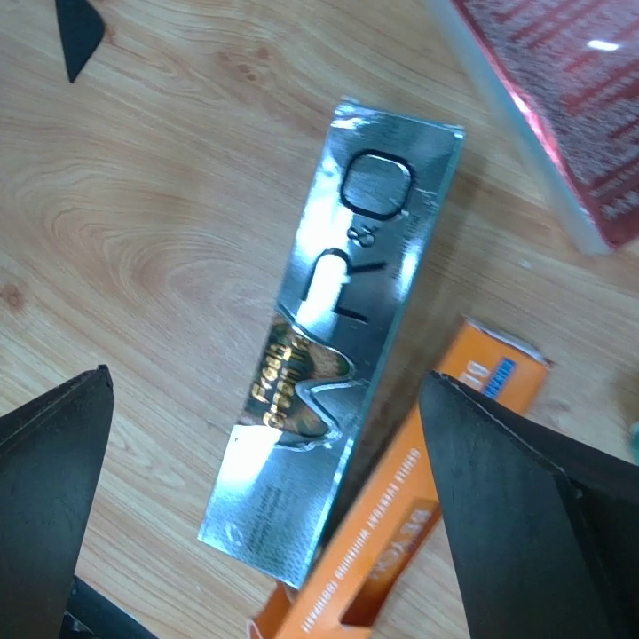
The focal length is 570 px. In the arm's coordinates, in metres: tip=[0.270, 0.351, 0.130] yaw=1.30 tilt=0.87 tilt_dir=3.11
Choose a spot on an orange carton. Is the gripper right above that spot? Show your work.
Orange carton: at (398, 520)
Going straight down, the gripper lands at: (317, 354)
Error right in the image ≈ 0.030 m
Error up in the image ≈ -0.063 m
Image right, in the arm's axes = (cos(yaw), sin(yaw)) = (cos(1.30), sin(1.30)) = (0.267, 0.964)
Image up, in the arm's axes = (-sin(yaw), cos(yaw)) = (-0.964, 0.267)
Move = error right × image right + error up × image up = 0.030 × (0.267, 0.964) + (-0.063) × (-0.964, 0.267) = (0.069, 0.012) m
Target = tip + move = (0.270, 0.351) + (0.069, 0.012) = (0.339, 0.363) m
Length of the move = √(0.069² + 0.012²) = 0.070 m
Lined up (within 0.02 m)? 0.070 ≥ 0.02, so no
